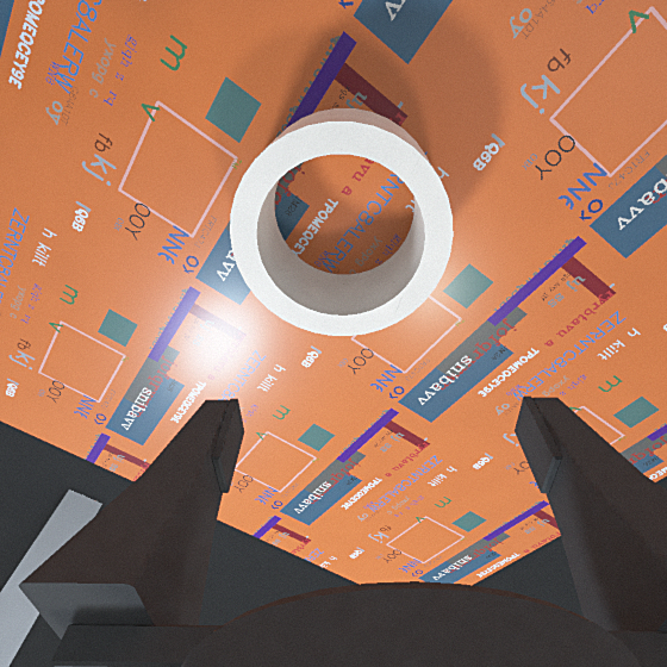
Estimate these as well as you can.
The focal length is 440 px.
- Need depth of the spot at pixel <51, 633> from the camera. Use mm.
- approximately 2109 mm
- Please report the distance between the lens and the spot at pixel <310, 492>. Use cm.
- approximately 36.9 cm
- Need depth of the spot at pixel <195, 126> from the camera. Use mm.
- approximately 223 mm
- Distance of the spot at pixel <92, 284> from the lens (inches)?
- approximately 10.8 in
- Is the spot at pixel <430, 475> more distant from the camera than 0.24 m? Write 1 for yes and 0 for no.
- 1
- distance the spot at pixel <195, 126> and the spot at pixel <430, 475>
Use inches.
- approximately 11.4 in
